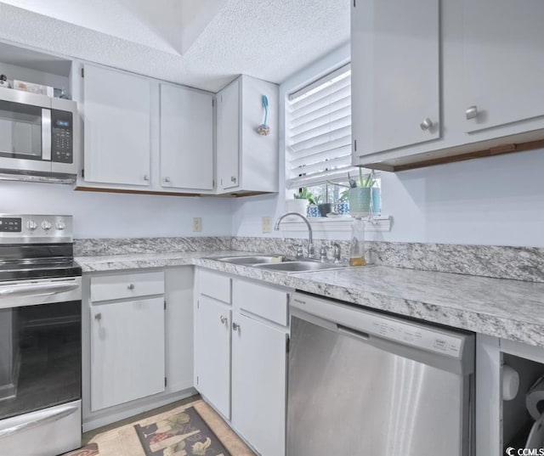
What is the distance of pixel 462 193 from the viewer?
132cm

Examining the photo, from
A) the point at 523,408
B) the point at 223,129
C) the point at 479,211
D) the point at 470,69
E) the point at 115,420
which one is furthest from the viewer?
the point at 223,129

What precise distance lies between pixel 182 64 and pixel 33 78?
1.02m

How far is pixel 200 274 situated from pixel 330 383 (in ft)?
3.93

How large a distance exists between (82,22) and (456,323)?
215cm

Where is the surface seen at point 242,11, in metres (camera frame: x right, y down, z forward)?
(-0.14, -1.04, 1.54)

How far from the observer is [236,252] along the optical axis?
260 cm

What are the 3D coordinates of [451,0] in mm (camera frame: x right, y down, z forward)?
(598, -758, 1064)

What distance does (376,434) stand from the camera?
35.6 inches

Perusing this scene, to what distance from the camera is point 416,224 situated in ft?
4.87

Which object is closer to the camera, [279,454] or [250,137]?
[279,454]

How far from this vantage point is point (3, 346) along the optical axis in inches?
58.7

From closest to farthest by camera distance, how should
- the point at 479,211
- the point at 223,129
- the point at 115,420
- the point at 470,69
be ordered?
the point at 470,69 < the point at 479,211 < the point at 115,420 < the point at 223,129

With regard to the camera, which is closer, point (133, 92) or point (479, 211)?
point (479, 211)

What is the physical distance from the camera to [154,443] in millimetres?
1688

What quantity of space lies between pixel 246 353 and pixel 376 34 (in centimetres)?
153

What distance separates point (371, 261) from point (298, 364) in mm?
690

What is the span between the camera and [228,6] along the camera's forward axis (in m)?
1.51

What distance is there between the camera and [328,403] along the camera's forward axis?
1067mm

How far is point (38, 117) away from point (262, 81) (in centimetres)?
141

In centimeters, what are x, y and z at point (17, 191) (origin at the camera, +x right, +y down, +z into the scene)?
(-161, -23, 202)

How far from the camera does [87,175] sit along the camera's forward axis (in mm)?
2016

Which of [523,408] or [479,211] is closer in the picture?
[523,408]
